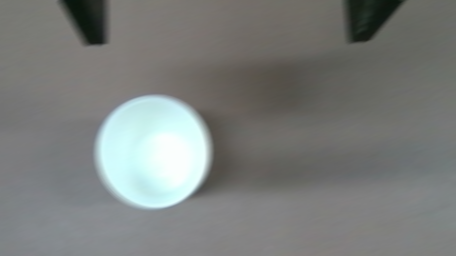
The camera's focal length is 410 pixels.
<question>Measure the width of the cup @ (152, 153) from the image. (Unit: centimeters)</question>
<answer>8.1</answer>
